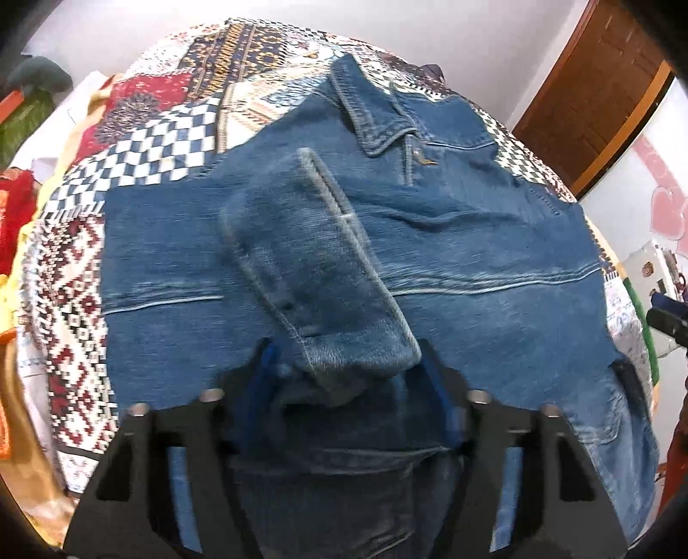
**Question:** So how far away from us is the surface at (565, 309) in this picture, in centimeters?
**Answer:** The camera is 16.7 cm from the surface at (565, 309).

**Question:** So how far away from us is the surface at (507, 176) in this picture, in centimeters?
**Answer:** The camera is 23.5 cm from the surface at (507, 176).

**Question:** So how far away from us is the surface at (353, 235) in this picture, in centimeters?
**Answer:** The camera is 10.5 cm from the surface at (353, 235).

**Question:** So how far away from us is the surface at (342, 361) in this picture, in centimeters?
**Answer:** The camera is 10.2 cm from the surface at (342, 361).

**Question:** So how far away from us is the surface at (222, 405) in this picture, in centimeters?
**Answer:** The camera is 7.0 cm from the surface at (222, 405).

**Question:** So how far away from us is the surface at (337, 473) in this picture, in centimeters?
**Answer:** The camera is 10.2 cm from the surface at (337, 473).

